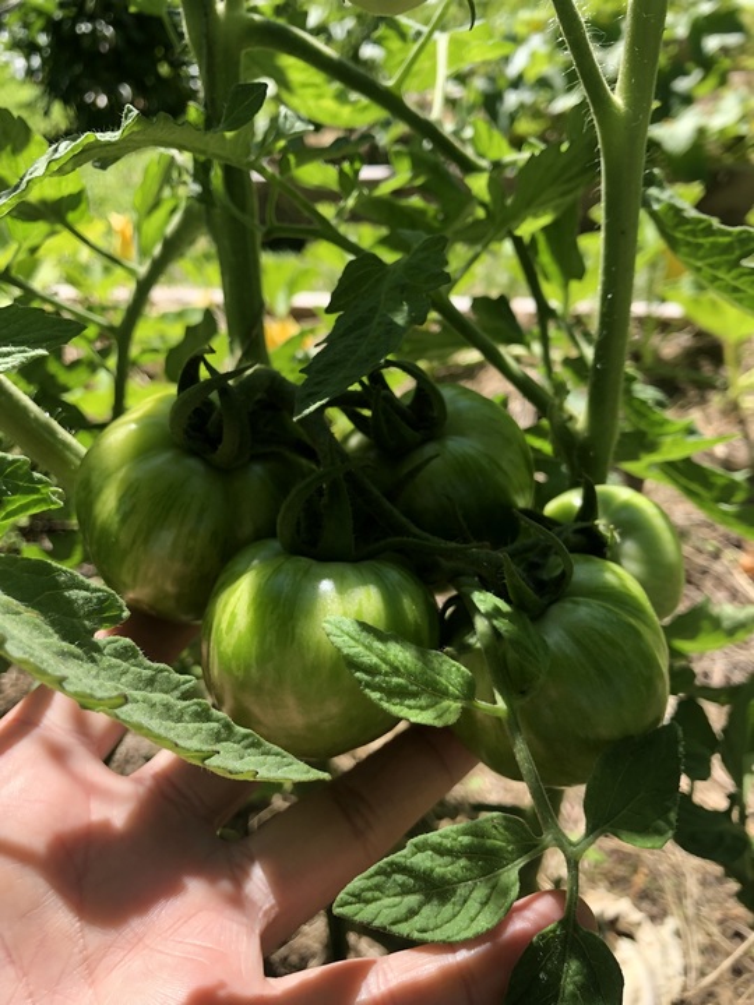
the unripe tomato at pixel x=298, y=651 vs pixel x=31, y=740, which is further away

My answer is pixel x=31, y=740.

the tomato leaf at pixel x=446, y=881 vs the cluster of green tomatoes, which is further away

My answer is the cluster of green tomatoes.

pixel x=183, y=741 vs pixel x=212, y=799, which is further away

My answer is pixel x=212, y=799.

